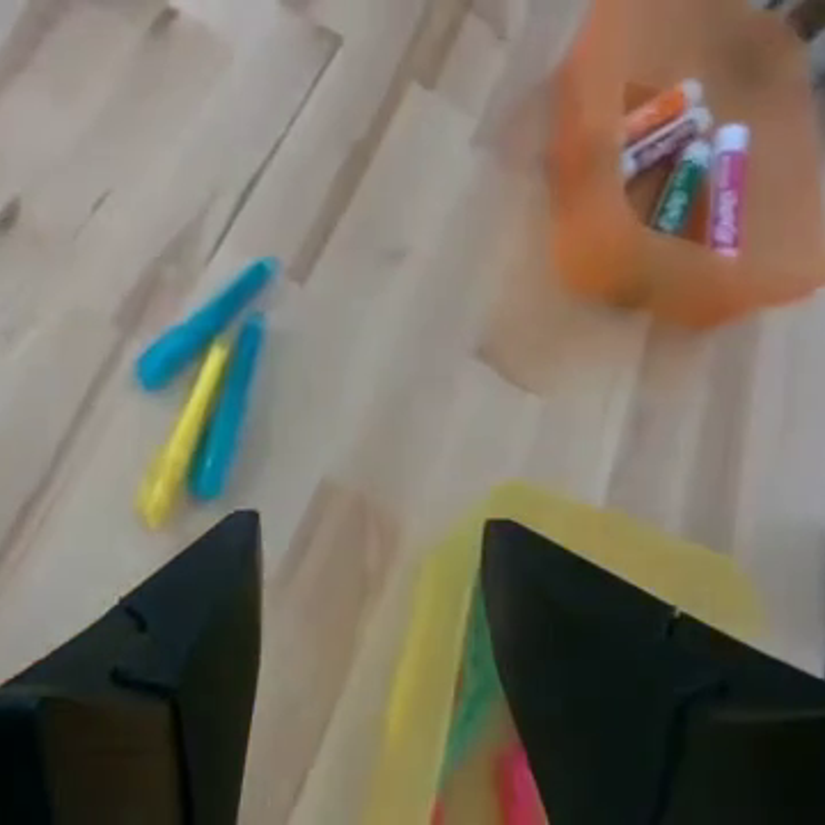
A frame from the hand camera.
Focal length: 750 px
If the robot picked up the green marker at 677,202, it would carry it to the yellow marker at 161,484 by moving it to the left in the frame.
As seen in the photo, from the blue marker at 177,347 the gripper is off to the right.
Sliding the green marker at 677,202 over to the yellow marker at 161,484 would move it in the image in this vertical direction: down.
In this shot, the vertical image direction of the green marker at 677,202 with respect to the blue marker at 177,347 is up.
